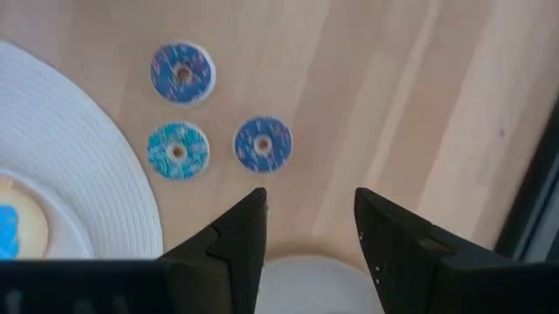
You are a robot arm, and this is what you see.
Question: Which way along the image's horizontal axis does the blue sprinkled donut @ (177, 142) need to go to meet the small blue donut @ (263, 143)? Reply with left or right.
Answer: Right.

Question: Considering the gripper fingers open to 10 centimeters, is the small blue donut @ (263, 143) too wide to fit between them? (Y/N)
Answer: N.

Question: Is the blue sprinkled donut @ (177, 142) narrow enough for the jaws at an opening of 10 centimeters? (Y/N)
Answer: Y.

